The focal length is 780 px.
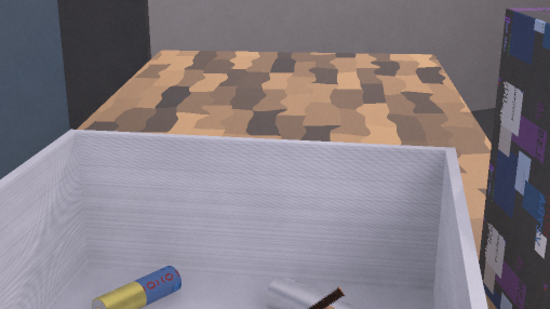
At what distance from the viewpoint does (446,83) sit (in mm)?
1305

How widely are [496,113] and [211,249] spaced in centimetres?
24.6

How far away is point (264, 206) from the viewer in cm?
60.7

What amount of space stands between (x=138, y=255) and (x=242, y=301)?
104mm

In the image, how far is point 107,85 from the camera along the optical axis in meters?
1.888

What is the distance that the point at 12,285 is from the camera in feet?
1.693

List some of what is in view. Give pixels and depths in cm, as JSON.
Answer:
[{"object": "battery", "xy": [136, 295], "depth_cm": 56.8}]

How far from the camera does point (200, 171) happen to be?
60.6cm

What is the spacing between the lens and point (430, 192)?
58.3 centimetres

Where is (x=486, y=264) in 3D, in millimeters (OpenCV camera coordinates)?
(167, 86, 606)

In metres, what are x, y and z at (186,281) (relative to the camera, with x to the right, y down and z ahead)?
(-0.072, 0.103, 0.623)

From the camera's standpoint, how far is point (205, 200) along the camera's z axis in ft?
2.012

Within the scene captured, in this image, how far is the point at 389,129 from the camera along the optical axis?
3.451 ft
